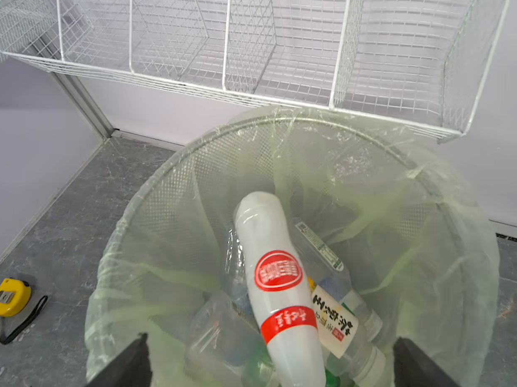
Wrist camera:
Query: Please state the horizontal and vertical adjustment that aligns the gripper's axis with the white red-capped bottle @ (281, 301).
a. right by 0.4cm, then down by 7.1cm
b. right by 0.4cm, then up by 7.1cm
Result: a. right by 0.4cm, then down by 7.1cm
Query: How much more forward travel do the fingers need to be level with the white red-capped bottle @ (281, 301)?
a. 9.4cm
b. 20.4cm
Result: a. 9.4cm
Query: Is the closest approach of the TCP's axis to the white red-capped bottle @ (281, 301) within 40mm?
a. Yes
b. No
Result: b. No
